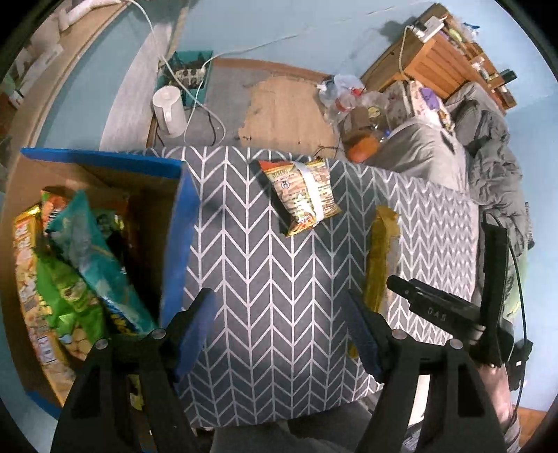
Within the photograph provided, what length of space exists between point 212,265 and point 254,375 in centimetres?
15.2

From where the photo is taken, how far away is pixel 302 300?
25.5 centimetres

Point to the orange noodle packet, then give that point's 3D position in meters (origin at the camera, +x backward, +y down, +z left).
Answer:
(302, 195), at (-0.219, -0.041, -0.025)

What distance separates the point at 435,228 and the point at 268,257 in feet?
1.085

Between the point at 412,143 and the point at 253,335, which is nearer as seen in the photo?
the point at 253,335

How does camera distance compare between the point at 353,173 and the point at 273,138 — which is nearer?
the point at 353,173

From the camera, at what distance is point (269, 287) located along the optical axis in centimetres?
24.7

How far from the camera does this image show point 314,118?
1089mm

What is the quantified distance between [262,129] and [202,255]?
3.143 ft

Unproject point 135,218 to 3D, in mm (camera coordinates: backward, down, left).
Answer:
(-196, -18, 155)

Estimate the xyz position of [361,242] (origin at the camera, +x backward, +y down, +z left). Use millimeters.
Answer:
(-284, 10, -117)

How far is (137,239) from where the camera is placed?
199 mm

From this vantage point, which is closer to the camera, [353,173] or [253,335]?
[253,335]

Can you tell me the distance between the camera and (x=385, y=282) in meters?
0.255

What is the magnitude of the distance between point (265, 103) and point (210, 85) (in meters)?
0.333

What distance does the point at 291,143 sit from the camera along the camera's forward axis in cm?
103.8

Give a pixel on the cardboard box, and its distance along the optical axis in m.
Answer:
(105, 171), 0.138 m

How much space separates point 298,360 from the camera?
0.811 feet

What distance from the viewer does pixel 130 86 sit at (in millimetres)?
507
